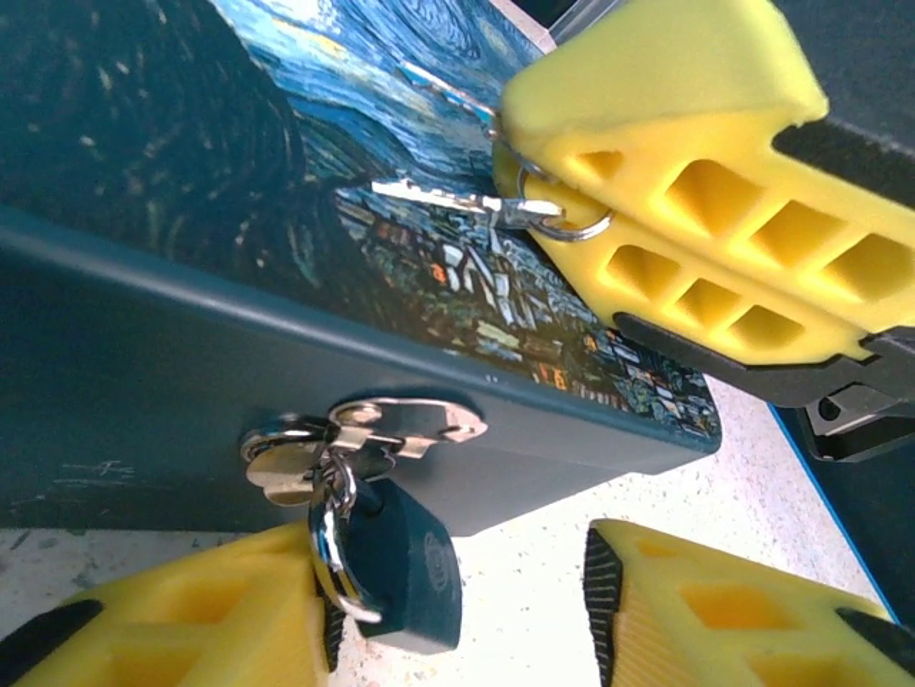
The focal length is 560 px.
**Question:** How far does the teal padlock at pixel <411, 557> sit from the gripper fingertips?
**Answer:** 17 millimetres

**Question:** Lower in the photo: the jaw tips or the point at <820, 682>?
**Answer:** the point at <820, 682>

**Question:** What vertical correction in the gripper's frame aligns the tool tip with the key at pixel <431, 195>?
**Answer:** up by 56 millimetres

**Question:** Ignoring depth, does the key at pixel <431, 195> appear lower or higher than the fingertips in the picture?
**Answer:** higher

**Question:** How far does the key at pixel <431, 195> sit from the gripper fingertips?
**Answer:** 57 millimetres

